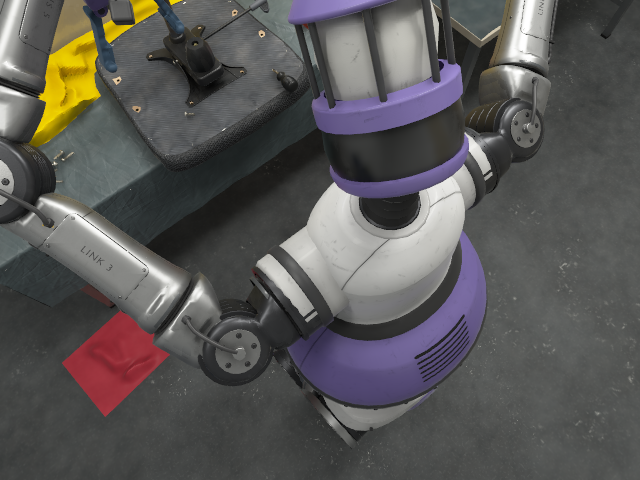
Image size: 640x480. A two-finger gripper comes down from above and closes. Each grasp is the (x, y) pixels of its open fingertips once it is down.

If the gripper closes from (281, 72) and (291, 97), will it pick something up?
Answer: Yes

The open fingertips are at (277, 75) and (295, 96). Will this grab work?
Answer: Yes

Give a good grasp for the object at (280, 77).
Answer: [[276, 87], [300, 83]]

